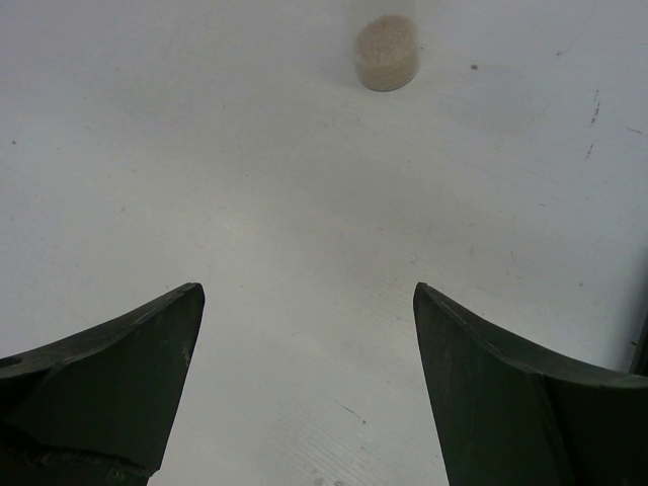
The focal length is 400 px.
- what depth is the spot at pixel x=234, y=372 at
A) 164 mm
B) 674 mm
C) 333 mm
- C
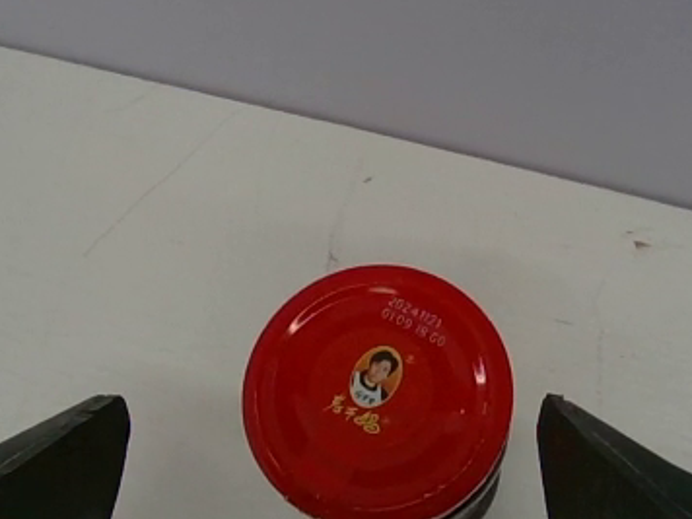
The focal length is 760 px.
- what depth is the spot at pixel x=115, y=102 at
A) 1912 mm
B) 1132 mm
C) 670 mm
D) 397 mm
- D
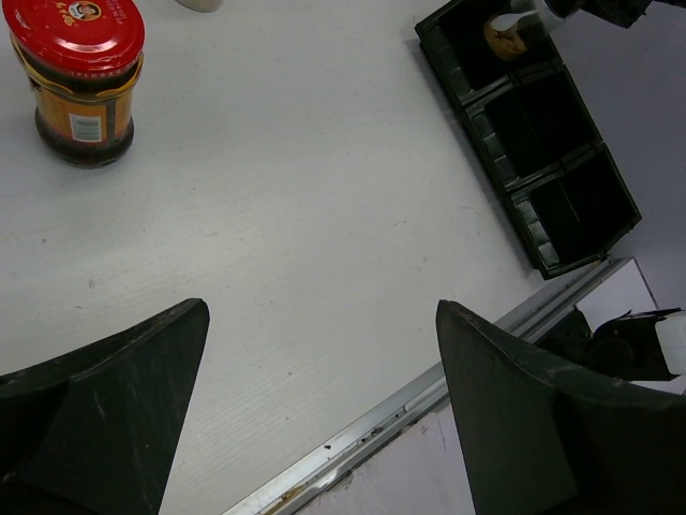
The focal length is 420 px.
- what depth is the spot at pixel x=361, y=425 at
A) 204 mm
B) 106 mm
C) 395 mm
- C
